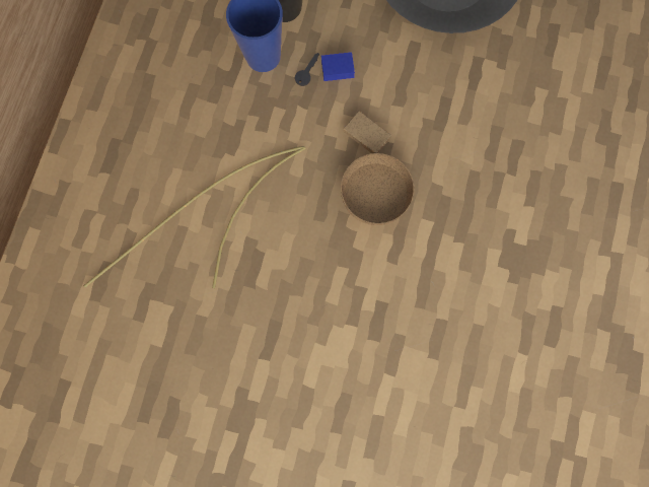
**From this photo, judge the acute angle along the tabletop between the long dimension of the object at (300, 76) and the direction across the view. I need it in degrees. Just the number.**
50

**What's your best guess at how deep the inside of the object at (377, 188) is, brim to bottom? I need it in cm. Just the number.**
2.2

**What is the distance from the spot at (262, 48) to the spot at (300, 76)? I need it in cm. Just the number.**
8.2

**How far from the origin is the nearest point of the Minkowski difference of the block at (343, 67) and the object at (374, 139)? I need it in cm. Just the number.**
5.3

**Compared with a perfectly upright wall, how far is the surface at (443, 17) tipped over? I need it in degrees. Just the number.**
67

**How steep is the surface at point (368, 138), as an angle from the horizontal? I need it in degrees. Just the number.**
1

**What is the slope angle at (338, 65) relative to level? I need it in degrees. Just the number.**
0

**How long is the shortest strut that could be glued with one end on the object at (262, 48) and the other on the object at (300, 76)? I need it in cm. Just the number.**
2.9

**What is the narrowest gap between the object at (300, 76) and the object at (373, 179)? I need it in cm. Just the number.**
13.3

